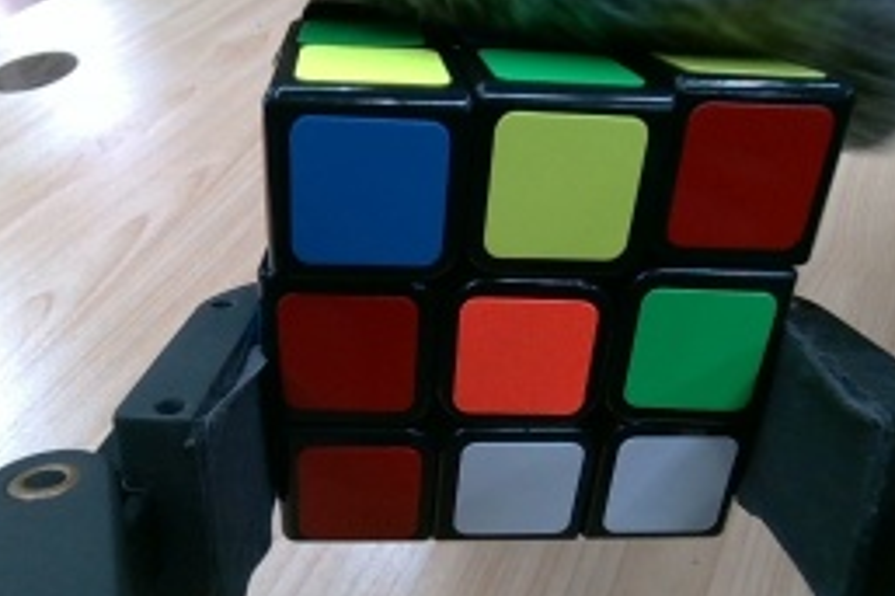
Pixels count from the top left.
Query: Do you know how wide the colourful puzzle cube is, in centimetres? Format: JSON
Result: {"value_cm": 6}
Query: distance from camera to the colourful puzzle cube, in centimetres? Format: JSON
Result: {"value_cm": 8}
